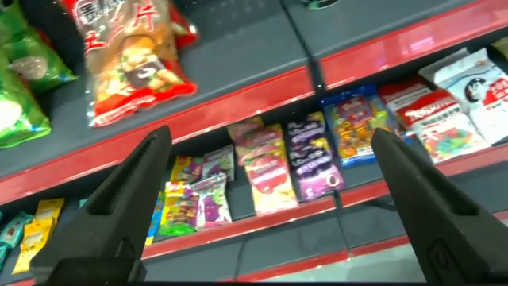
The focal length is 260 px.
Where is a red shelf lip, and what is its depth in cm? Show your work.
Pixel: (479, 18)
Endpoints: (410, 25), (421, 56)
Apparent span = sqrt((421 - 410)**2 + (56 - 25)**2) = 33 px
Actual span ~ 4.0 cm
Depth = focal length * actual span / apparent span = 260 * 4.0 / 33 = 31.5 cm
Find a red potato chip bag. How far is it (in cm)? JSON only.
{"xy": [138, 79], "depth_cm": 36.7}
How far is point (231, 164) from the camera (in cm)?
78.8
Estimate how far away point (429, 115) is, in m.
0.638
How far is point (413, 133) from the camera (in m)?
0.654
